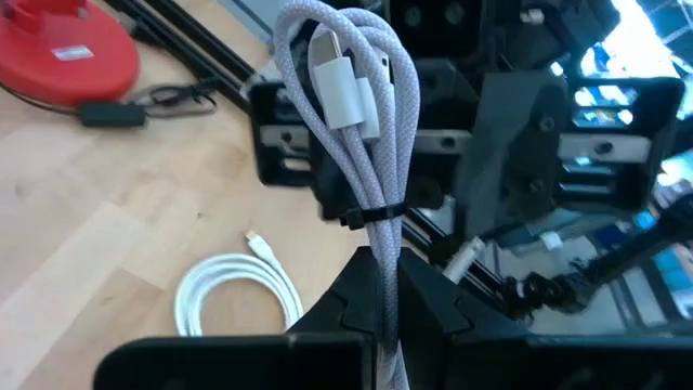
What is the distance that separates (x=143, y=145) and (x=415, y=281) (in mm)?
410

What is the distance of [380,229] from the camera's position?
0.318 ft

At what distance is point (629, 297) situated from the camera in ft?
10.417

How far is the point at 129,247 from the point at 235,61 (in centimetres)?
32.8

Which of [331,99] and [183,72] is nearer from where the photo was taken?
[331,99]

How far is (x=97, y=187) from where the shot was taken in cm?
34.4

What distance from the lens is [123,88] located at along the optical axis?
0.392 m

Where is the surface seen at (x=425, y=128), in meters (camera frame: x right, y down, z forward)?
(0.036, -0.033, 0.165)

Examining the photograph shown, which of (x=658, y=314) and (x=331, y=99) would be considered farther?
(x=658, y=314)

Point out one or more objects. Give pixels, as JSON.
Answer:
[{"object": "black band", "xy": [381, 213]}]

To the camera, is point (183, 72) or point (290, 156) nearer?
point (290, 156)

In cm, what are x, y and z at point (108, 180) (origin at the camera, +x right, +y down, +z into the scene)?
(-24.5, -1.9, 35.4)

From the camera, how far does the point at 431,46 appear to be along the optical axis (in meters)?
0.164

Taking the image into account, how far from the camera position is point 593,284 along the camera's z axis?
0.678 metres

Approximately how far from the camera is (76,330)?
0.284 metres

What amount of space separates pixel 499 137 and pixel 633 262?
2.358 ft

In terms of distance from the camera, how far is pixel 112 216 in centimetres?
34.2

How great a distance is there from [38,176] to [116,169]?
6.3 cm
